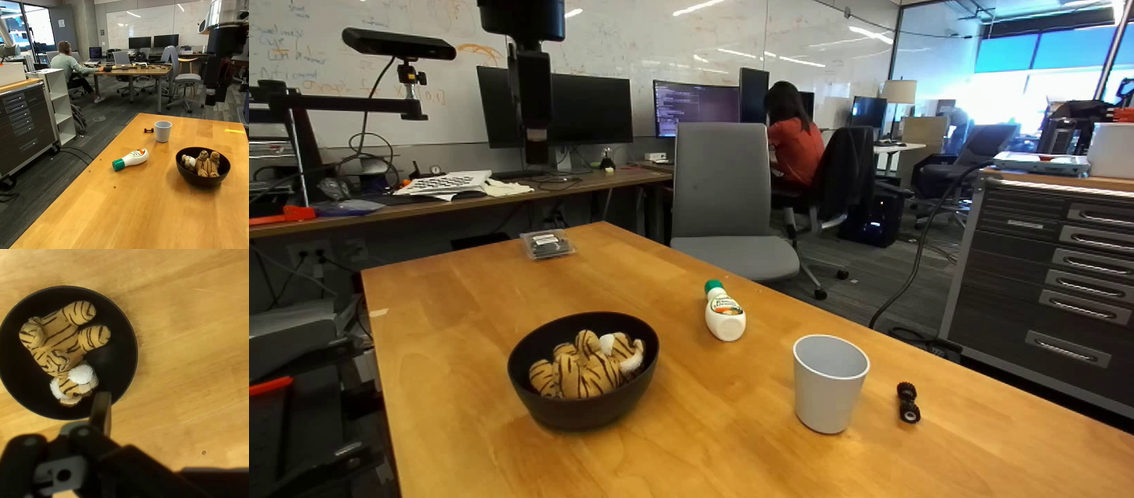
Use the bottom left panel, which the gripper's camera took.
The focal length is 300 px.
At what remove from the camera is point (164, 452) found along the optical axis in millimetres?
506

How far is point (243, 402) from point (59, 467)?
44.6 centimetres

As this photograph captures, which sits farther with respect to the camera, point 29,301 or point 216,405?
point 216,405

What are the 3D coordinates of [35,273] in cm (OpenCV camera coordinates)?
(-11.7, -13.2, 39.4)

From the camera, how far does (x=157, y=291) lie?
1.383 ft

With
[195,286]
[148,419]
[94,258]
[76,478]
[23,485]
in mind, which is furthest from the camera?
[148,419]

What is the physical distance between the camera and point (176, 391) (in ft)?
1.557

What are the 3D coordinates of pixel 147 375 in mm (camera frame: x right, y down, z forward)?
(36, 3, 460)

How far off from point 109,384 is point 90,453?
0.313 m

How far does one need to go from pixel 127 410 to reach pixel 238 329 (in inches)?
8.43

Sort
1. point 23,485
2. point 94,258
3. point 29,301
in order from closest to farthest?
point 23,485
point 29,301
point 94,258

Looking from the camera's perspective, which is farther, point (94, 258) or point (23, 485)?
point (94, 258)

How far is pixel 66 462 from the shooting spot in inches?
4.44

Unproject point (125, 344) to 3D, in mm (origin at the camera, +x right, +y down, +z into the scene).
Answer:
(1, -39, 401)

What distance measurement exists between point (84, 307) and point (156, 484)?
321 millimetres

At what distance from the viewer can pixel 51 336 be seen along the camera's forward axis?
373mm

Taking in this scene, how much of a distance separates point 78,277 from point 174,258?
135 mm

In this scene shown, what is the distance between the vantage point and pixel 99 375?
17.03 inches

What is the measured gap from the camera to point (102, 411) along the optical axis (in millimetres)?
134

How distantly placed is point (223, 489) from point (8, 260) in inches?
15.39

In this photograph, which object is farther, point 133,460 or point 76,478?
point 76,478

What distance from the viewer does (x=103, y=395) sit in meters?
0.150

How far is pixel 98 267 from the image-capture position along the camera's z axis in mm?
401
